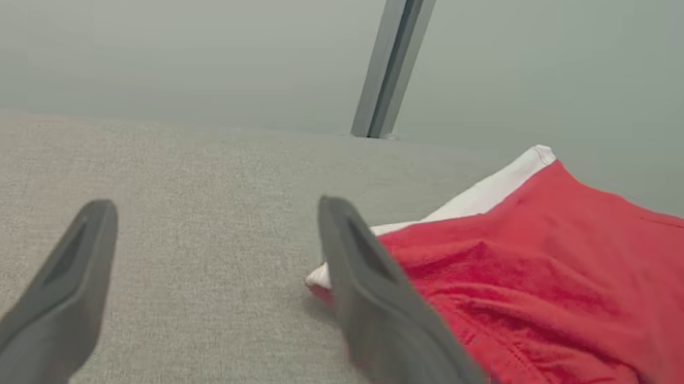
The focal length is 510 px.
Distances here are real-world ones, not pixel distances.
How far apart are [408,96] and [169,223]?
585 millimetres

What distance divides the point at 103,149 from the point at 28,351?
335mm

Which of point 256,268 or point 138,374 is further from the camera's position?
point 256,268

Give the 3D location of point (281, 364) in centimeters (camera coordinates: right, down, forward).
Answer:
(-2.7, 7.9, 23.2)

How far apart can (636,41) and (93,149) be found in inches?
32.24

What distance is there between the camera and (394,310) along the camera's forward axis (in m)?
0.079

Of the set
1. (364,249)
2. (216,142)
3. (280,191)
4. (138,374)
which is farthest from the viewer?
(216,142)

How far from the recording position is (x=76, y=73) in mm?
641

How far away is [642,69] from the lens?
88.7cm

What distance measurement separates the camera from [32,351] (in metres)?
0.063

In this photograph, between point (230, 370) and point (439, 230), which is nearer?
point (230, 370)

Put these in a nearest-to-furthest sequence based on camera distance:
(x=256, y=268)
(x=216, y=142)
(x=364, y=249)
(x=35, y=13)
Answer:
(x=364, y=249) < (x=256, y=268) < (x=216, y=142) < (x=35, y=13)

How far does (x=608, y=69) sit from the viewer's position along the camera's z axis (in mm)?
872

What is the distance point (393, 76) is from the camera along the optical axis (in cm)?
79.5

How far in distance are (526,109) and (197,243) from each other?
715mm

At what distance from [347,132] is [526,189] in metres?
0.434

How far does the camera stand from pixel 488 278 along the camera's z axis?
0.846ft

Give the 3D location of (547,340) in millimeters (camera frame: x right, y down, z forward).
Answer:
(80, 59, 226)

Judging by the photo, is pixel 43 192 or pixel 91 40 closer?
pixel 43 192

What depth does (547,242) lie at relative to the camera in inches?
12.54

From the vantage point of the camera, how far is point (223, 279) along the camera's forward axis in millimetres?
266

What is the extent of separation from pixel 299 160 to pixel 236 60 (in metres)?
0.346

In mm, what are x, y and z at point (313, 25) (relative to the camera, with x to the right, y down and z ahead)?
(-39, -230, 705)
